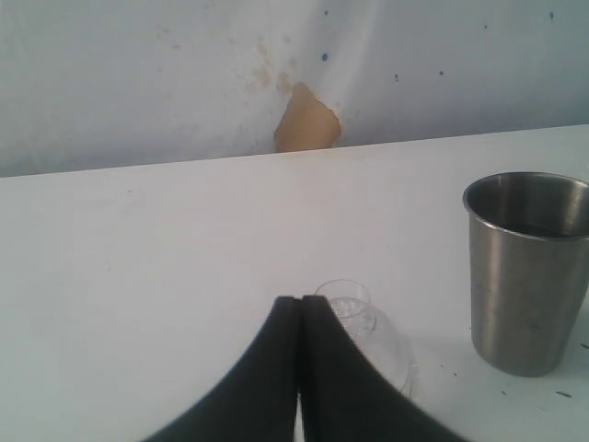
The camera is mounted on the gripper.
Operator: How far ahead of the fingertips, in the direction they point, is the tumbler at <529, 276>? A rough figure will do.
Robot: 6 inches
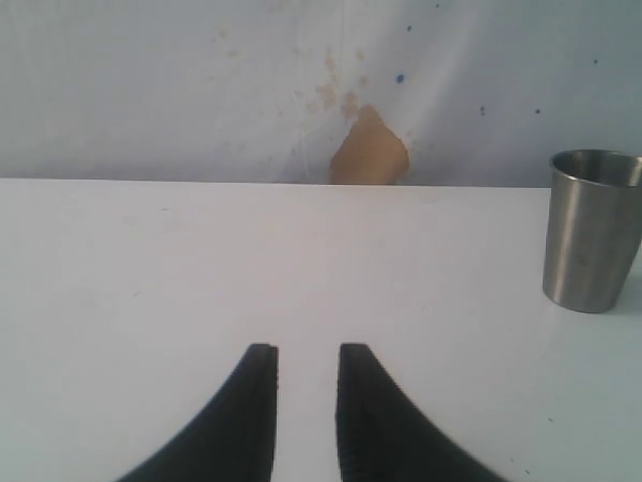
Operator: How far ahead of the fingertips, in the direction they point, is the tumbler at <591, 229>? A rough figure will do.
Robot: 11 inches
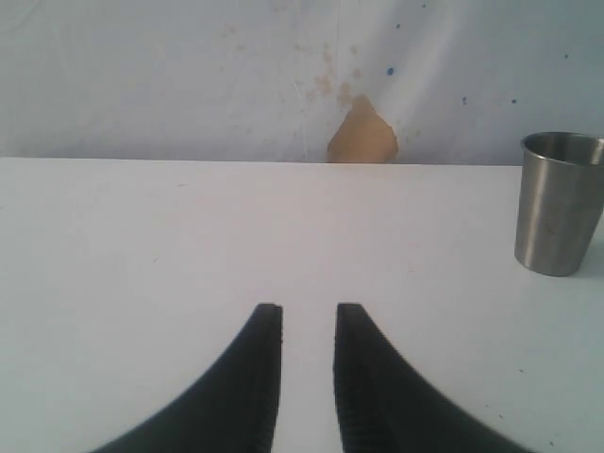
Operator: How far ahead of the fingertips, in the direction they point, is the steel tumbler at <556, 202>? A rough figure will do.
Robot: 11 inches
